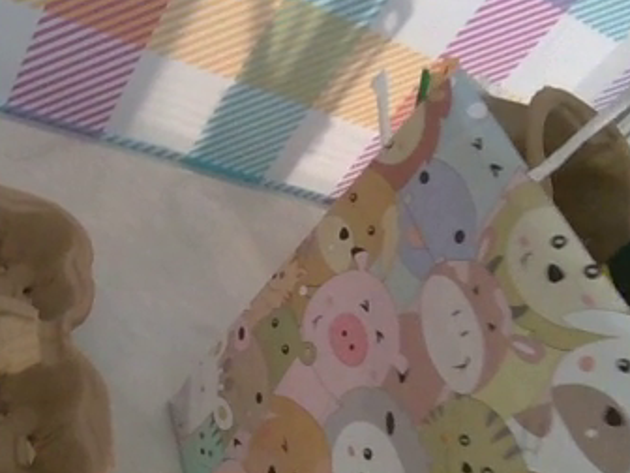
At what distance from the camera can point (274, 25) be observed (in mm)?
635

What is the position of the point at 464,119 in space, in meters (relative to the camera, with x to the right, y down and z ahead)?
(0.059, -0.047, 0.318)

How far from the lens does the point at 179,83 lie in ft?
2.10

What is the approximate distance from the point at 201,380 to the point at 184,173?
27.0cm

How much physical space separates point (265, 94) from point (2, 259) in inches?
12.47

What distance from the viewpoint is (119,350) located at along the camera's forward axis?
1.536 ft

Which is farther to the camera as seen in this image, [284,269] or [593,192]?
[284,269]

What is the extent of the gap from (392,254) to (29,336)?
0.19 meters

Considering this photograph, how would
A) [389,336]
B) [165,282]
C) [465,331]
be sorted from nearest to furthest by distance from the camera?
[465,331] < [389,336] < [165,282]

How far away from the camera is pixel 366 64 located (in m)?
0.70

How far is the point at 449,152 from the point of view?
32.0 centimetres

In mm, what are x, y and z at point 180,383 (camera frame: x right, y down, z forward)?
(-89, 98, 479)

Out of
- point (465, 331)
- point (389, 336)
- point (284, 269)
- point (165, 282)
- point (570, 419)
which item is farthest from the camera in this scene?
point (165, 282)

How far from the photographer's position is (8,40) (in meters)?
0.55

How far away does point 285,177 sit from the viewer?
0.77 metres

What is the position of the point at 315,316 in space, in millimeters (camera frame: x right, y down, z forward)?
(0, 40, 367)

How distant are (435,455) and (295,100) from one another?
46.1 cm

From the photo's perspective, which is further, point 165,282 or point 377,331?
point 165,282

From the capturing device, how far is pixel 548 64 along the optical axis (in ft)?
2.57

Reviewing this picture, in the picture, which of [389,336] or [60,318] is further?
[60,318]

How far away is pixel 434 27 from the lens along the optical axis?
2.289 feet

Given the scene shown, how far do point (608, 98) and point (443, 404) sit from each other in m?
0.65

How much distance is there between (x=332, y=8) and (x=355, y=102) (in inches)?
4.27
